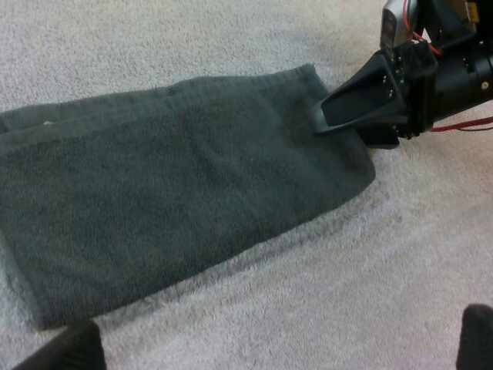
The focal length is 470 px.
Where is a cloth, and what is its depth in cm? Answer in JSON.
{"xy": [134, 192], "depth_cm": 30.3}
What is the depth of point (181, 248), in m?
0.304
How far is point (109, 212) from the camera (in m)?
0.292
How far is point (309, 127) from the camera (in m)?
0.390
